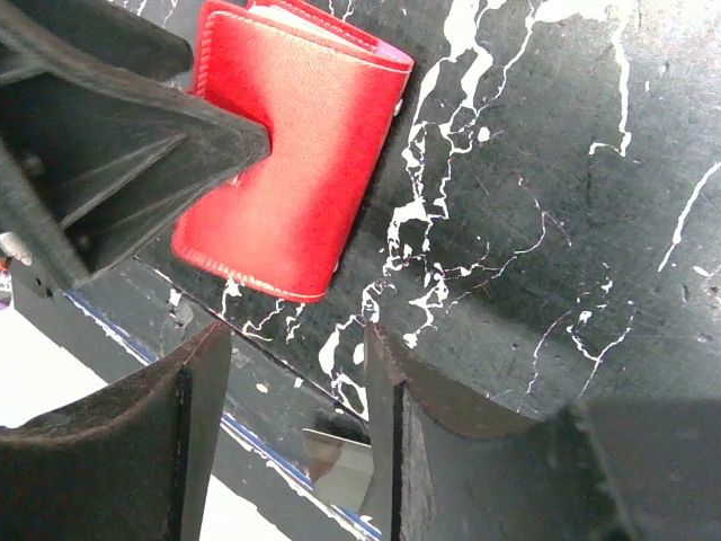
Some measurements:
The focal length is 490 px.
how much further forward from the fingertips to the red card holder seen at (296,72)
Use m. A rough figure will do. 0.08 m
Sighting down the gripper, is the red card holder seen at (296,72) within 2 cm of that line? No
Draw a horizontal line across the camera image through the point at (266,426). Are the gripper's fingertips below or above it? Above
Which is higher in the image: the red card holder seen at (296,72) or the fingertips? The red card holder seen at (296,72)
